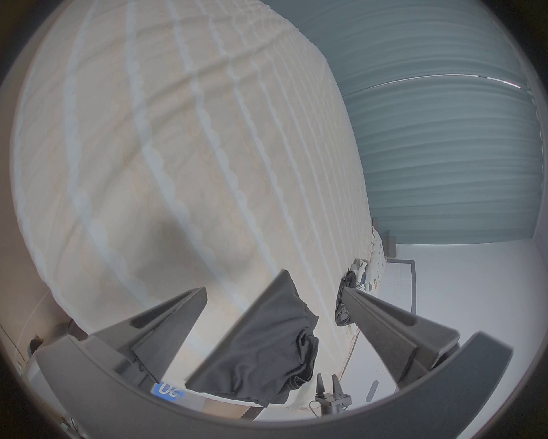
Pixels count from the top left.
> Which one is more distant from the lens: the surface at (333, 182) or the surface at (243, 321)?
The surface at (333, 182) is the farther one.
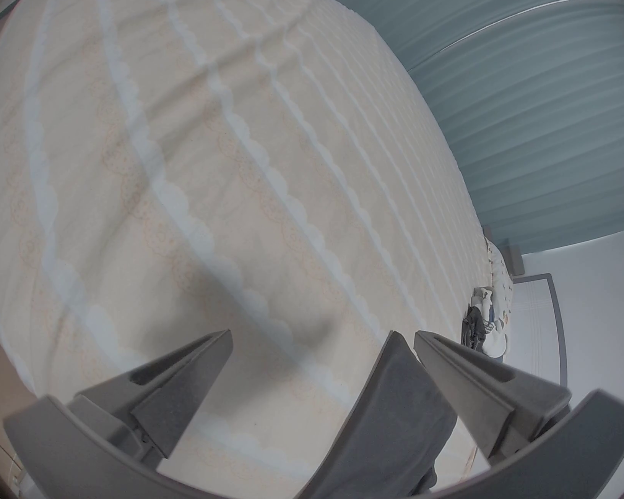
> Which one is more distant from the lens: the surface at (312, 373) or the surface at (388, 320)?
The surface at (388, 320) is the farther one.
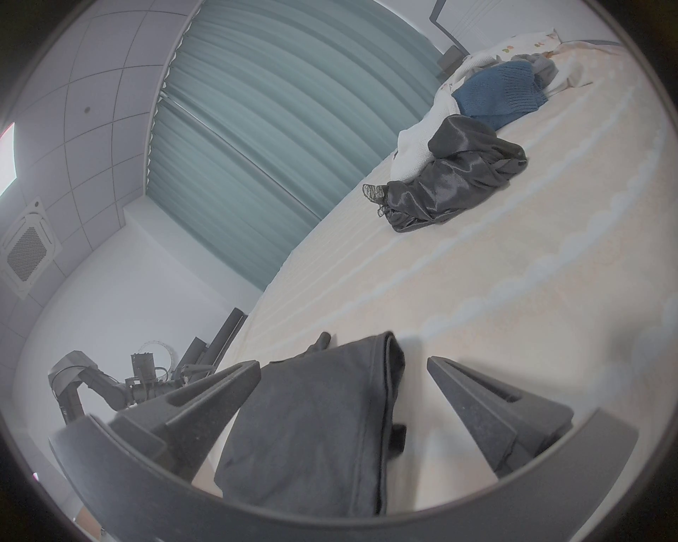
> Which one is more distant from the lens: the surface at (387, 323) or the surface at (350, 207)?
The surface at (350, 207) is the farther one.
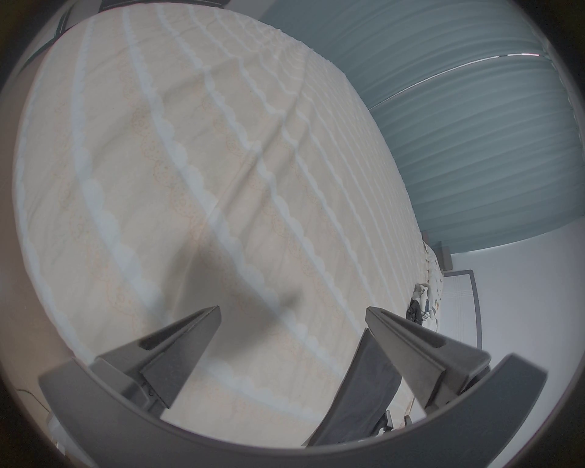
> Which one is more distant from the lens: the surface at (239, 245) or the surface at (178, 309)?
The surface at (239, 245) is the farther one.
